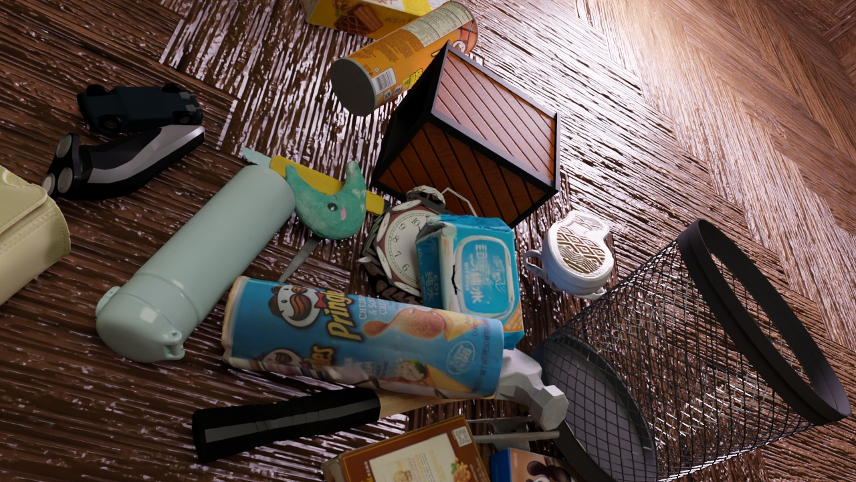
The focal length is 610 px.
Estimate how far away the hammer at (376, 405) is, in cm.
55.1
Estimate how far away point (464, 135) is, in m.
0.680
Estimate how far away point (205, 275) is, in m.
0.502
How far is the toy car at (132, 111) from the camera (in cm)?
59.2
